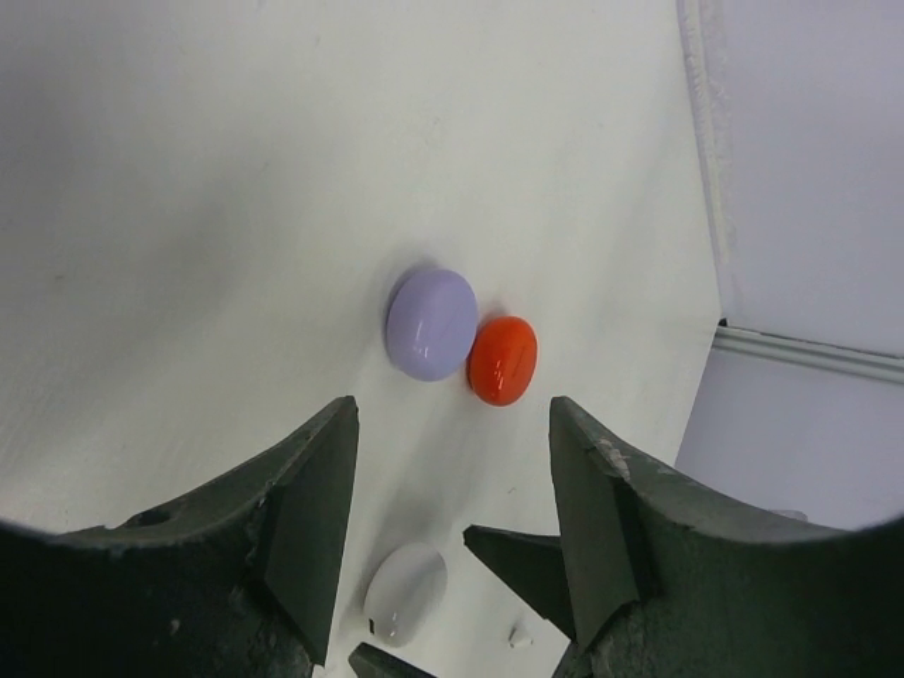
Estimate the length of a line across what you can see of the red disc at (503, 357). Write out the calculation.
True size ≈ 4.7 cm
Endpoints: (488, 402), (517, 317)
Apparent size = √((517 − 488)² + (402 − 317)²) = 90 px
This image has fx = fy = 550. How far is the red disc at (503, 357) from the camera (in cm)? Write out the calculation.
Depth = focal length × true size / apparent size = 550 × 4.7 / 90 = 28.7 cm
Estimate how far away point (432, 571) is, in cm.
27.4
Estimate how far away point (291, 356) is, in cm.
19.3
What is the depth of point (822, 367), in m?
0.81
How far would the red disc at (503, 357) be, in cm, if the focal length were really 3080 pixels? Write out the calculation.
Depth = focal length × true size / apparent size = 3080 × 4.7 / 90 = 160.8 cm
